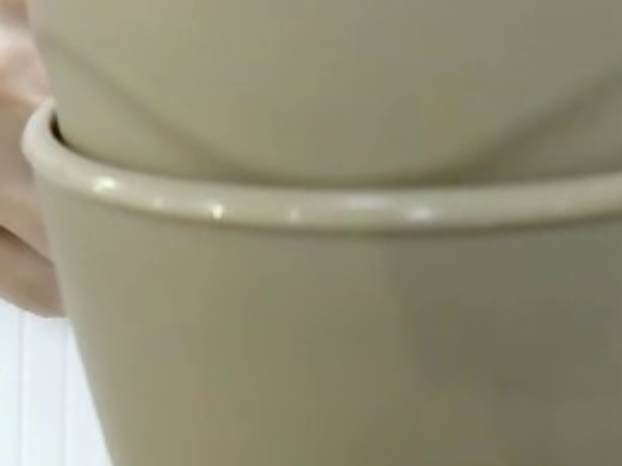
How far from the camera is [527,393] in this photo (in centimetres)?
6.5

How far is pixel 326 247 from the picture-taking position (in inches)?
2.39

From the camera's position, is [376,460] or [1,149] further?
[1,149]

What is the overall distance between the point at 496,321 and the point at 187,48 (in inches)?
1.17

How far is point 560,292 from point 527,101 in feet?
0.047

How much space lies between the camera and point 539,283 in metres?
0.061

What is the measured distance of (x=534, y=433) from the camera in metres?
0.067

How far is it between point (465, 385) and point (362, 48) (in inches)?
1.04

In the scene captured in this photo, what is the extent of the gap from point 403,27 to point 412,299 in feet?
0.063

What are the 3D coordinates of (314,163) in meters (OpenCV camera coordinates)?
(0.000, -0.005, 0.061)

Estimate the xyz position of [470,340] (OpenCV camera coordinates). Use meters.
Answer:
(0.012, 0.008, 0.063)

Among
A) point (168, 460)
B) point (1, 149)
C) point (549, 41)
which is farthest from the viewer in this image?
point (1, 149)

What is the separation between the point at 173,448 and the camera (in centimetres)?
7.6

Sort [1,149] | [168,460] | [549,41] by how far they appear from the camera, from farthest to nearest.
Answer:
[1,149] > [168,460] > [549,41]

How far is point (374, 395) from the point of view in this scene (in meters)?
0.066

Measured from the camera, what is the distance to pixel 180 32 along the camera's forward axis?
2.39 inches

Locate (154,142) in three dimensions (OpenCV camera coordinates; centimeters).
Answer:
(-1.2, -0.7, 6.6)

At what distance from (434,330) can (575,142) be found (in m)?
0.017

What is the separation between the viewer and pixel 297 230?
6.1 centimetres

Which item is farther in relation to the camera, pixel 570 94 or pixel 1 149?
pixel 1 149

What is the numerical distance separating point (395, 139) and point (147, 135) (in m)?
0.020

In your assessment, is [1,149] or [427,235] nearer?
[427,235]

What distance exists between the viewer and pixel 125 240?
0.068 m
